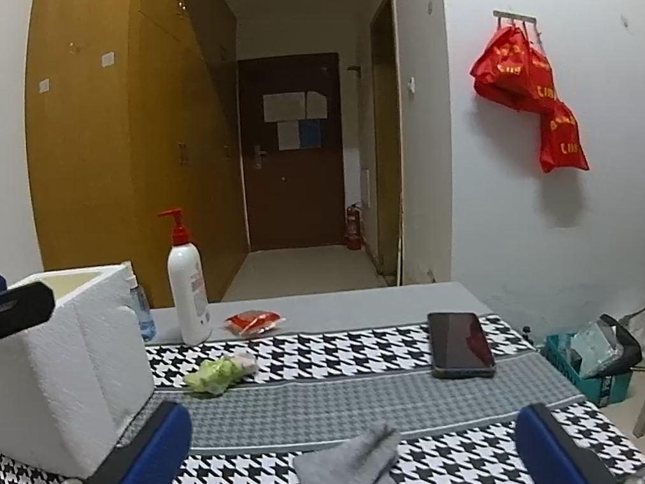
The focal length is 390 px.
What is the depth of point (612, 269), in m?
1.61
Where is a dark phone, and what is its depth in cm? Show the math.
Location: (459, 346)
Edge pixels: (430, 345), (488, 343)
Size in the image = √((488 − 430)² + (345 − 343)²) = 58 px
Real size ≈ 7.7 cm
Depth = focal length × real size / size in the image = 390 × 7.7 / 58 = 51.8 cm
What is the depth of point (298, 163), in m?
3.82
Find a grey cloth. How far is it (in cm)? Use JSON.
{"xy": [346, 481], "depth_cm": 29.0}
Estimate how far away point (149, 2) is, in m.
1.26
